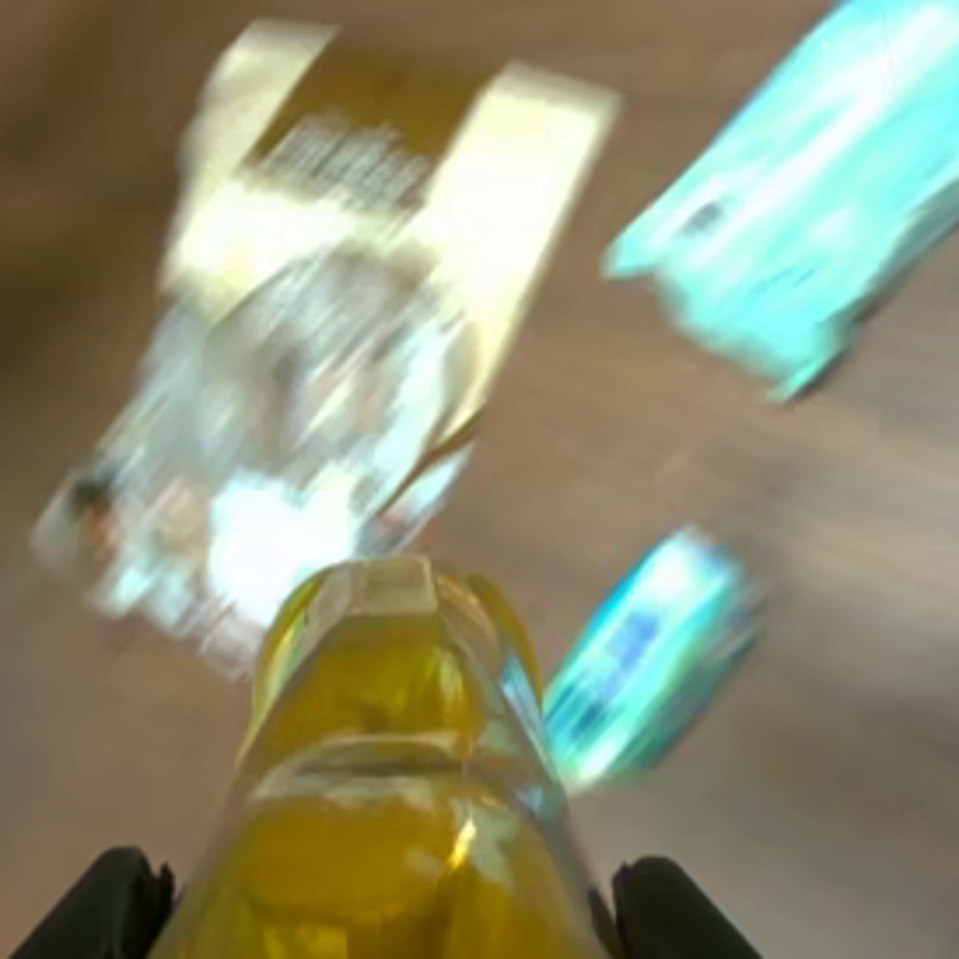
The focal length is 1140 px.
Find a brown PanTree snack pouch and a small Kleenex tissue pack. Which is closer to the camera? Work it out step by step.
Brown PanTree snack pouch: at (379, 169), depth ≈ 39.3 cm
Small Kleenex tissue pack: at (957, 68), depth ≈ 31.1 cm
Comparison: 31.1 < 39.3
Answer: small Kleenex tissue pack
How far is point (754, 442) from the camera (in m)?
0.354
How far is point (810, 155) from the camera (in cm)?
32.9
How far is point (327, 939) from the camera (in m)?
0.071
